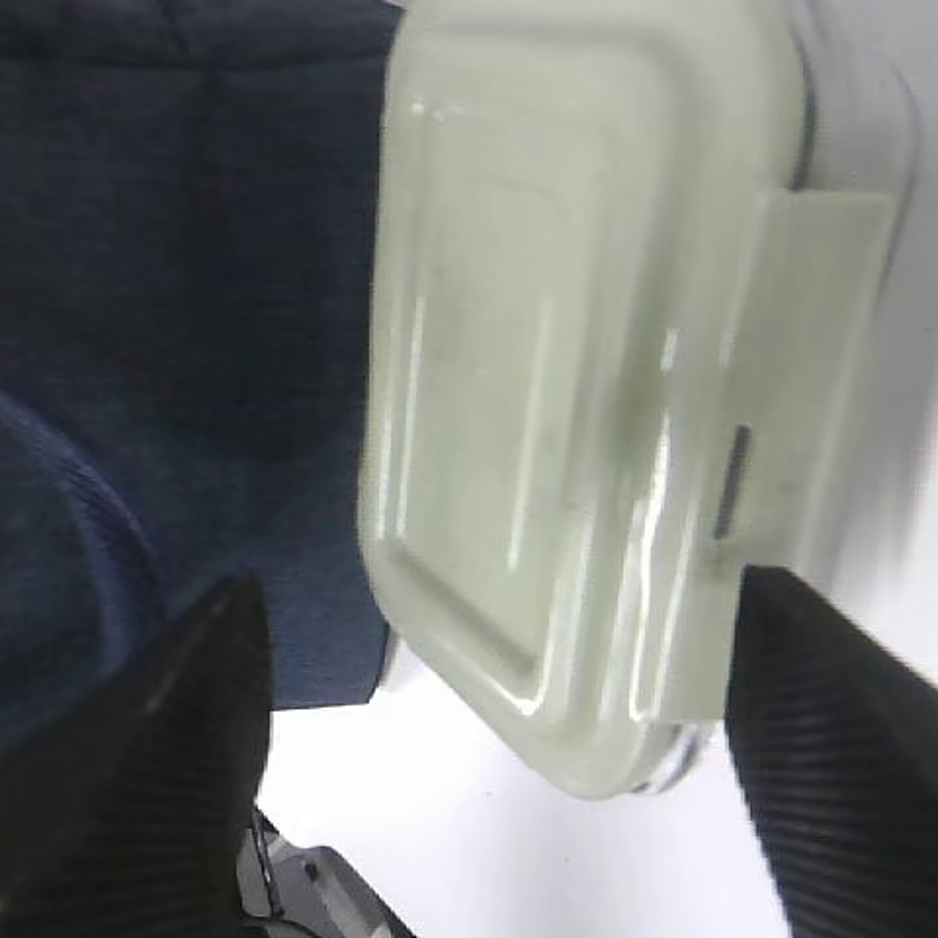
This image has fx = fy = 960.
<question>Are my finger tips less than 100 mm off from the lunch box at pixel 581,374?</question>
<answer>yes</answer>
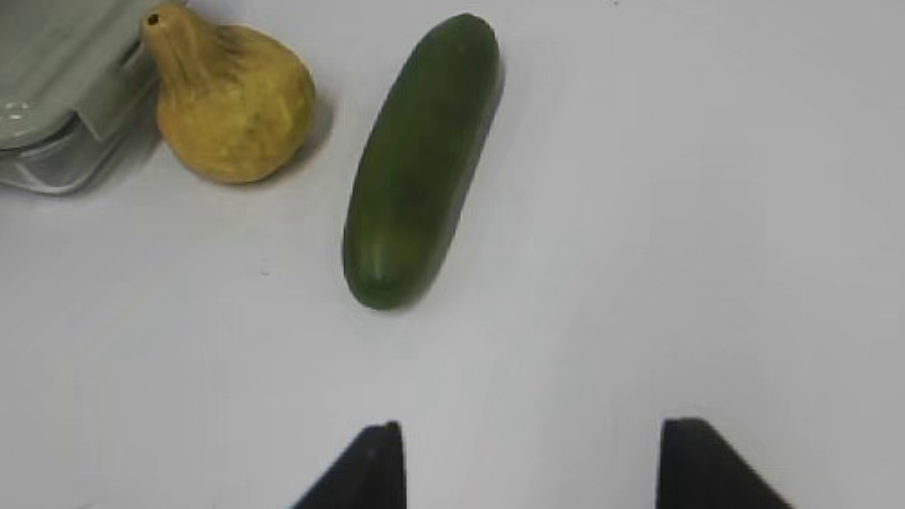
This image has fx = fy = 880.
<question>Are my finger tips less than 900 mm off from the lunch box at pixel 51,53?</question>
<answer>yes</answer>
